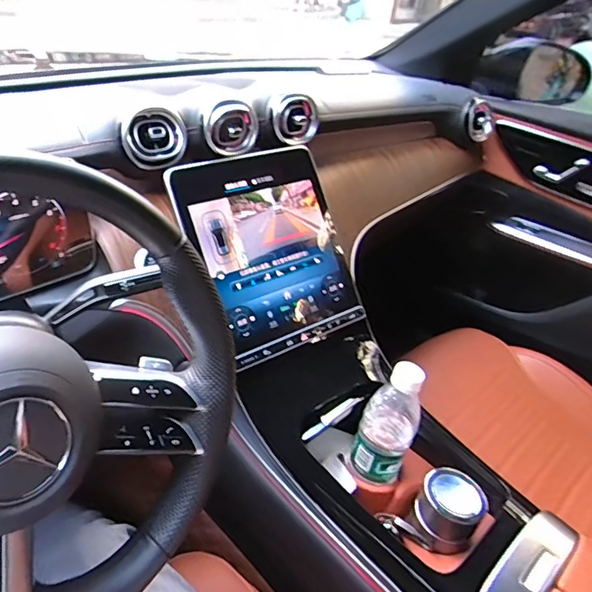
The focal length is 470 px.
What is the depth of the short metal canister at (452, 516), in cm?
55.3
